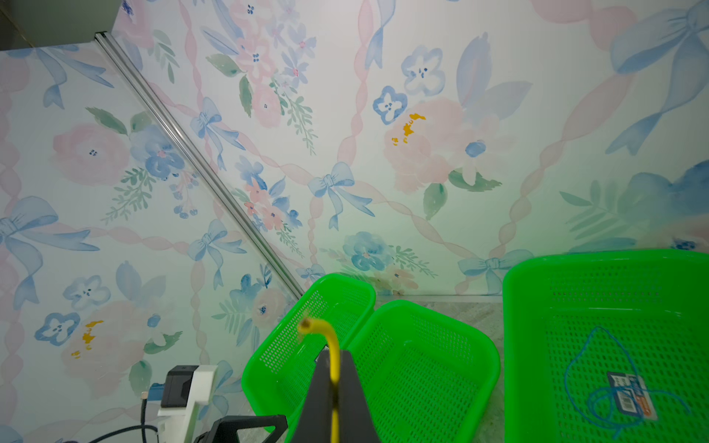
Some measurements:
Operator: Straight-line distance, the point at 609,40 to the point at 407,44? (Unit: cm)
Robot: 24.8 cm.
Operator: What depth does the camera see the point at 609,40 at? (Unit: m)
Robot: 0.305 m.
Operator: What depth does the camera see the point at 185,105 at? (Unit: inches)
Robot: 27.6 in.
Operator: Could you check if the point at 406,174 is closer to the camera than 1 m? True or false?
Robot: True.
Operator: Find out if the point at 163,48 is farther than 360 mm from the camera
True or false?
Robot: True.
